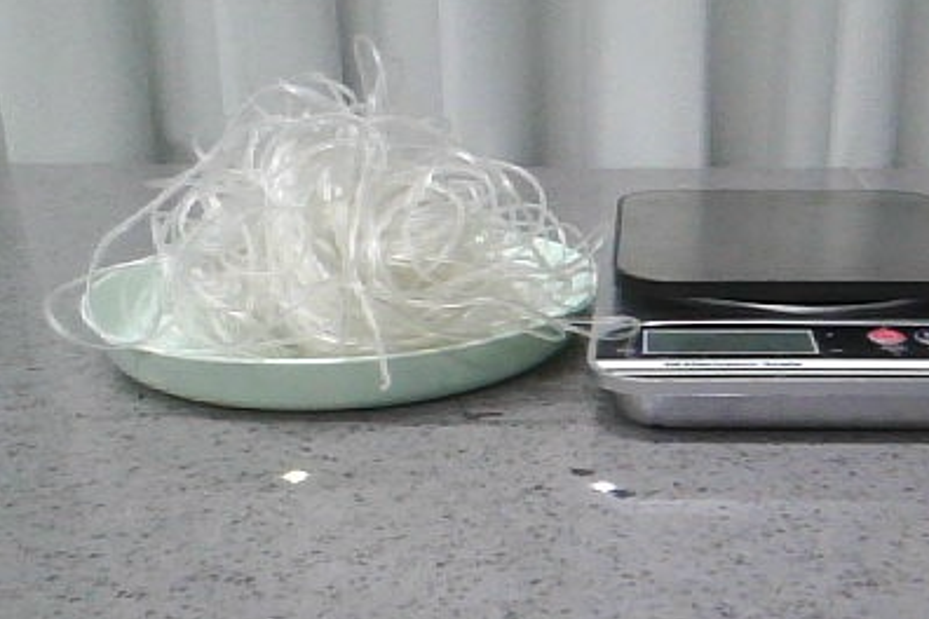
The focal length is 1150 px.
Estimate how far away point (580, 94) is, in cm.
81.7
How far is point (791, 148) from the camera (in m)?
0.826
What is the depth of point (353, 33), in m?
0.795
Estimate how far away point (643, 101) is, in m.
0.757
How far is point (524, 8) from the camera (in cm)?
76.4
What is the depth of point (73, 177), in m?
0.772
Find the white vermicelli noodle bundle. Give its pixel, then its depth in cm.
(430, 235), 34.9 cm
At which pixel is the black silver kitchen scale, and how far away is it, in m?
(848, 308), 0.385 m
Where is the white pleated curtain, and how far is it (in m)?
(646, 48), 0.743 m
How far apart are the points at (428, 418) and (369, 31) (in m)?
0.532
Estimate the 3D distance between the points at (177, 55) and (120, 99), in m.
0.065
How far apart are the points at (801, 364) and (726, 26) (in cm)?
53.2
